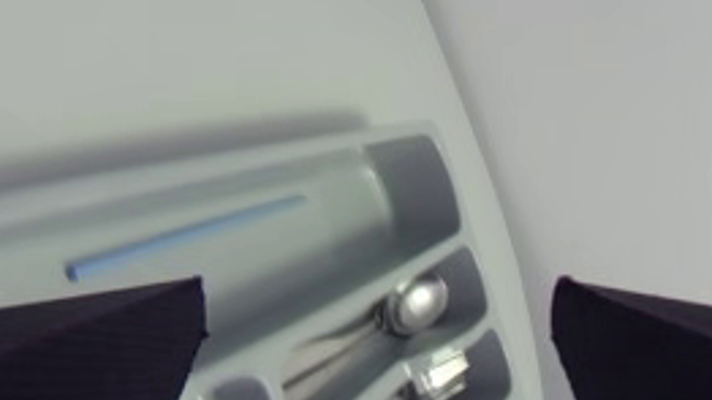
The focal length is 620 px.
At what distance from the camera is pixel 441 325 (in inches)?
17.17

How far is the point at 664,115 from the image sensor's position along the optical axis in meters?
0.614

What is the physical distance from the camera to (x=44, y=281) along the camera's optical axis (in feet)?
0.736

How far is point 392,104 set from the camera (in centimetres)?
53.5

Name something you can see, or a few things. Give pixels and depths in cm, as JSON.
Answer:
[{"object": "grey drawer organizer", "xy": [14, 232], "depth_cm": 20.4}]

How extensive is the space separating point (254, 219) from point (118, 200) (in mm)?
125

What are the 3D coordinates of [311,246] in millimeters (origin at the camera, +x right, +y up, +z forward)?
(-28, -29, 382)

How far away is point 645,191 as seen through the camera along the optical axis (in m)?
0.645

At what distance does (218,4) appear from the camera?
370mm

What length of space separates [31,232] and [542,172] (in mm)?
590

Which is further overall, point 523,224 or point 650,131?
point 523,224

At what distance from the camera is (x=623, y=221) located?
2.184ft

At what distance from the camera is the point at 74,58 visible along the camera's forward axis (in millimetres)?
265

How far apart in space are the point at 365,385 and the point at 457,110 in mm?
389

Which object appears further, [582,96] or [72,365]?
[582,96]

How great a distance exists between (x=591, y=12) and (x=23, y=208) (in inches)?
23.72

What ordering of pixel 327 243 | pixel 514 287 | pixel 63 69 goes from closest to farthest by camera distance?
pixel 63 69 → pixel 327 243 → pixel 514 287

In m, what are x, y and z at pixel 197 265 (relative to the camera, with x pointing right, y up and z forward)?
(-0.079, -0.033, 0.299)
